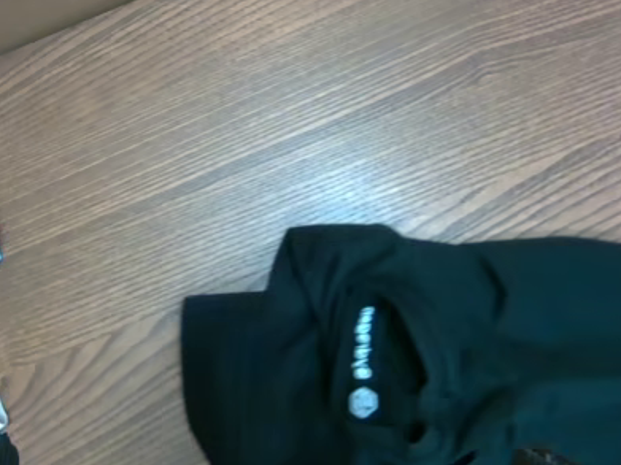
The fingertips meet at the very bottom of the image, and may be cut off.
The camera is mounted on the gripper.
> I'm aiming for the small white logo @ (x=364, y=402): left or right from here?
right
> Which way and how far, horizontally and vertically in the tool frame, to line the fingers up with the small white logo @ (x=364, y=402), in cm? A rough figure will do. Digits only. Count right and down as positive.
[7, 16]
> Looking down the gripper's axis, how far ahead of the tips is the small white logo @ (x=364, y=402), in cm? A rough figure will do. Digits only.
21
